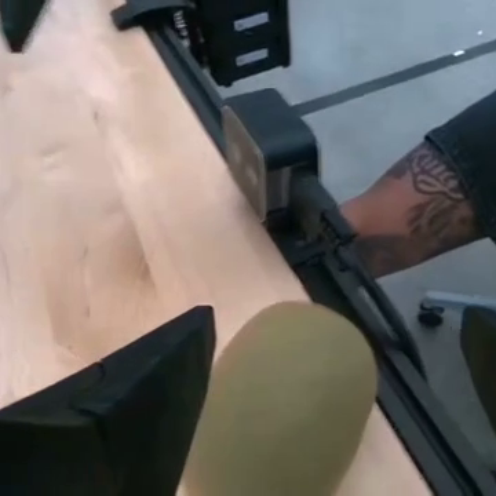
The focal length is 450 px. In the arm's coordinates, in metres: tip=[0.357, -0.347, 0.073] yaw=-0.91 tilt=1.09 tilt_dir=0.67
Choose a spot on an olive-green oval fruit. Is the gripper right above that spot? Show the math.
Olive-green oval fruit: pixel (292, 387)
Where the gripper would land: (339, 382)
Error right in the picture ≈ -0.014 m
Error up in the picture ≈ -0.003 m
Picture right, in the arm's axes = (cos(yaw), sin(yaw)) = (cos(-0.91), sin(-0.91)) = (0.614, -0.790)
Picture up, in the arm's axes = (-sin(yaw), cos(yaw)) = (0.790, 0.614)
Move = error right * picture right + error up * picture up = -0.014 * (0.614, -0.790) + (-0.003) * (0.790, 0.614) = (-0.011, 0.009) m
Goal = tip + move = (0.357, -0.347) + (-0.011, 0.009) = (0.346, -0.338) m
Length of the move = sqrt((-0.011)^2 + 0.009^2) = 0.014 m
Lined up (within 0.02 m)? 0.014 < 0.02, so yes
